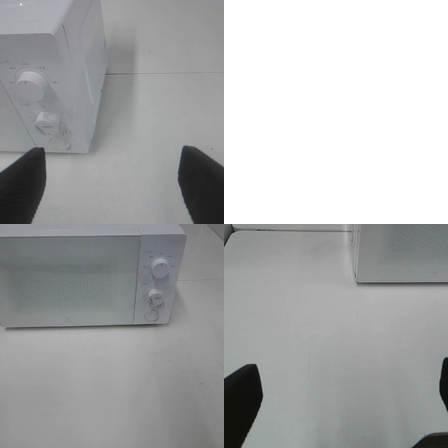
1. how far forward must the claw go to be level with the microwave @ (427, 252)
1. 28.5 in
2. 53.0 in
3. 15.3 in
3
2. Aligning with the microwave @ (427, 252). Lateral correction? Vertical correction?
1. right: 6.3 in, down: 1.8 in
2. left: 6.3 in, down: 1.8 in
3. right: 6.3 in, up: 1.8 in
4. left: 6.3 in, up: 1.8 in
3
